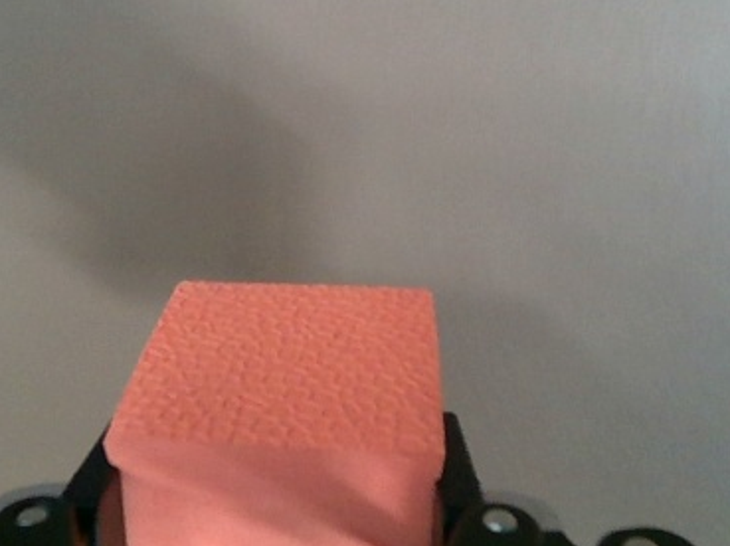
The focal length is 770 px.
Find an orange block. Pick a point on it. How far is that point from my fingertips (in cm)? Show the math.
Where the fingertips would meet: at (286, 472), depth ≈ 16.4 cm
Orange block: at (273, 442), depth ≈ 13.2 cm
Forward = object depth - fingertip depth = 13.2 - 16.4 = -3.2 cm
Right of the fingertips ≈ 0.0 cm
Down from the fingertips ≈ -1.8 cm
Straight-line distance = √(forward² + right² + down²) = √((-3.2)² + 0.0² + (-1.8)²) = 3.7 cm
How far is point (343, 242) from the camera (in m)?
0.256
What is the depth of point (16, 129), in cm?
25.7
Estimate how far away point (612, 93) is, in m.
0.229
